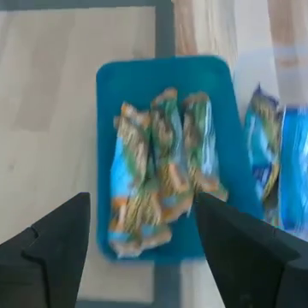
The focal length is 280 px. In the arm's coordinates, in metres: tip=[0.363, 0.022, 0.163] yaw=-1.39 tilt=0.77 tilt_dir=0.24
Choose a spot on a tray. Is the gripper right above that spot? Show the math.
Tray: at (109, 102)
Spot straight below the gripper: (139, 242)
Error right in the image ≈ -0.027 m
Error up in the image ≈ 0.133 m
Image right, in the arm's axes = (cos(yaw), sin(yaw)) = (cos(-1.39), sin(-1.39)) = (0.180, -0.984)
Image up, in the arm's axes = (-sin(yaw), cos(yaw)) = (0.984, 0.180)
Move = error right × image right + error up × image up = -0.027 × (0.180, -0.984) + 0.133 × (0.984, 0.180) = (0.126, 0.051) m
Goal = tip + move = (0.363, 0.022) + (0.126, 0.051) = (0.489, 0.073) m
Length of the move = √(0.126² + 0.051²) = 0.136 m
Lined up (within 0.02 m)? 0.136 ≥ 0.02, so no
